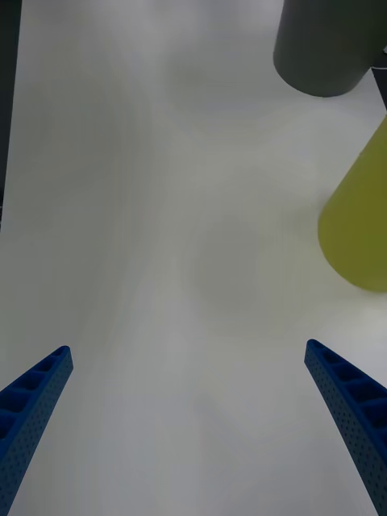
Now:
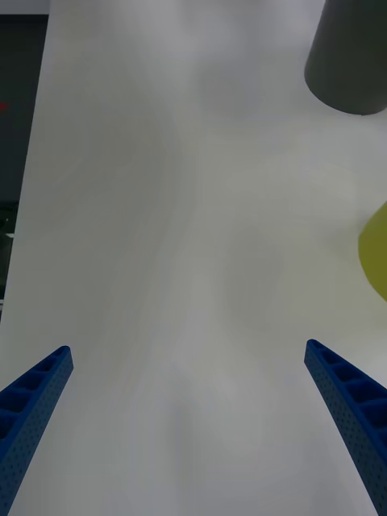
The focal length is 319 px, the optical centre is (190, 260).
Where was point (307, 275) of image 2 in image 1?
[268, 254]
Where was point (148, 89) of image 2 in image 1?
[120, 80]
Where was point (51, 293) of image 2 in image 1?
[36, 279]
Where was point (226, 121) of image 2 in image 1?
[195, 109]
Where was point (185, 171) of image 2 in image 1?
[156, 161]
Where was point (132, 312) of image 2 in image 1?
[109, 294]
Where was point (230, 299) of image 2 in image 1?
[197, 279]
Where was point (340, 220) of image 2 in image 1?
[301, 202]
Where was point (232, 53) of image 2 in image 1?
[202, 38]
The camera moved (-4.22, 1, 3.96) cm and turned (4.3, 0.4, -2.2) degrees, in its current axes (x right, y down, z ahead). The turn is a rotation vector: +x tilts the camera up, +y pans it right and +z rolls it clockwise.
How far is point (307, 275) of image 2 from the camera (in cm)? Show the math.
Match in image 1: (268, 254)
Lens distortion: small
Corrected for the turn = (268, 254) rotated by (-4.3, -0.4, 2.2) degrees = (265, 281)
Shift in x = 265 − 307 = -42 px
Pixels from centre = 265 − 190 = 75 px
Depth = (focal length × move right − pixels from centre × move ahead) / shift = (319 × (-4.22) − 75 × 3.96) / (-42) = (-1346.18 − 297) / (-42) = -1643.18 / (-42) = 39.1 cm
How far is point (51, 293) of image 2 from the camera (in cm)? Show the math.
Match in image 1: (36, 279)
Lens distortion: small
Corrected for the turn = (36, 279) rotated by (-4.3, -0.4, 2.2) degrees = (31, 297)
Shift in x = 31 − 51 = -20 px
Pixels from centre = 31 − 190 = -159 px
Depth = (focal length × move right − pixels from centre × move ahead) / shift = (319 × (-4.22) − (-159) × 3.96) / (-20) = (-1346.18 − (-629.64)) / (-20) = -716.54 / (-20) = 35.8 cm
